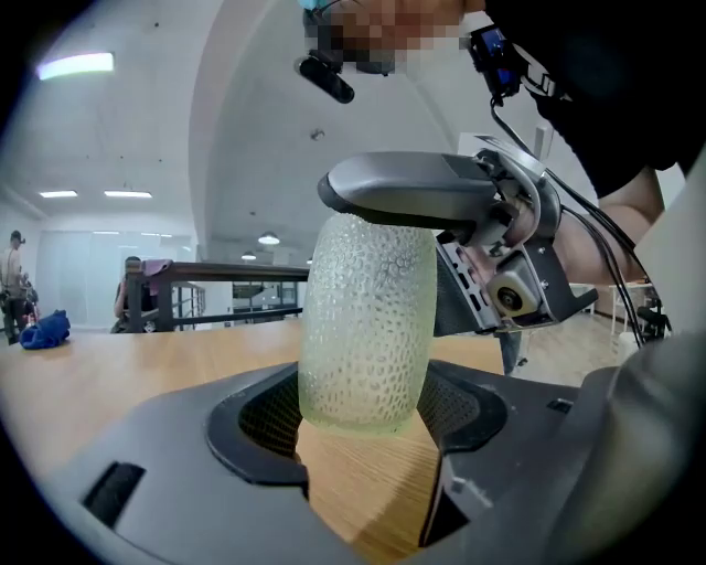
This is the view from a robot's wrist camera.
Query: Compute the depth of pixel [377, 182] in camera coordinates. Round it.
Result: Approx. 6 cm.
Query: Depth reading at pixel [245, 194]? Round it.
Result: Approx. 302 cm.
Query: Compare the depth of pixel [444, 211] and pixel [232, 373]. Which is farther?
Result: Pixel [232, 373].
